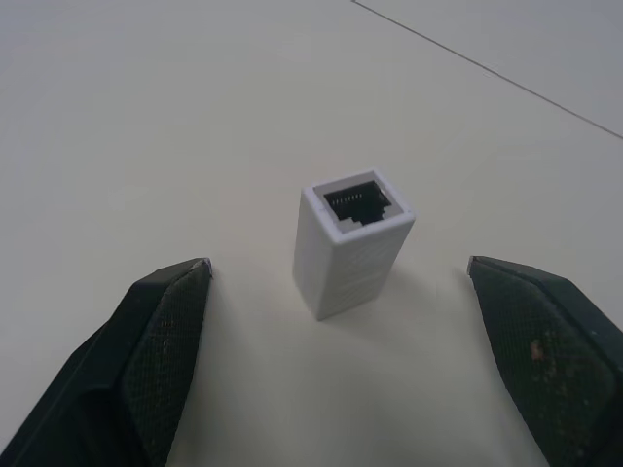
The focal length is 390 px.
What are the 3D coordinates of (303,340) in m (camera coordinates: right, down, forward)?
(-0.002, 0.027, 0.099)

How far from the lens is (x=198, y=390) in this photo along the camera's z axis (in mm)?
88

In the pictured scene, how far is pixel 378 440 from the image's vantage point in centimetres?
8.5

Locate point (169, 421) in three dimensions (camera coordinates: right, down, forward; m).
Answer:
(-0.026, 0.035, 0.070)

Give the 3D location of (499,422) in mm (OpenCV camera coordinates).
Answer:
(45, 45, 90)

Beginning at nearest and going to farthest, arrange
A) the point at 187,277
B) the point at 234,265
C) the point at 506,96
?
1. the point at 187,277
2. the point at 234,265
3. the point at 506,96

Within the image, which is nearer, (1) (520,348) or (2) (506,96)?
(1) (520,348)

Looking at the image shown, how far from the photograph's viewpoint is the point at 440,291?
0.11 metres

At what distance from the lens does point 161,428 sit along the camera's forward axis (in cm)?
6.7

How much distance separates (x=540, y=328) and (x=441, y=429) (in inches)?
1.43

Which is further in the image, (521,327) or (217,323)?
(217,323)

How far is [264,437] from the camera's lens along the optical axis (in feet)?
0.28

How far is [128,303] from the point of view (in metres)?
0.07

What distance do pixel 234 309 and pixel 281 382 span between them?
2.3cm

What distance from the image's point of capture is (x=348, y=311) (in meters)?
0.10

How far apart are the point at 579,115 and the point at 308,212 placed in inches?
6.40

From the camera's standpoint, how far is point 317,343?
9.9cm

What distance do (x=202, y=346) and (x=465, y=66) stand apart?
0.18m

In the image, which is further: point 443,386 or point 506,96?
point 506,96

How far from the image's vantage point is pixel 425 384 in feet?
0.31

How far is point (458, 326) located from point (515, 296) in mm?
30

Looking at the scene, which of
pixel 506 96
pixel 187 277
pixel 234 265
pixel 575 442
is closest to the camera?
pixel 575 442
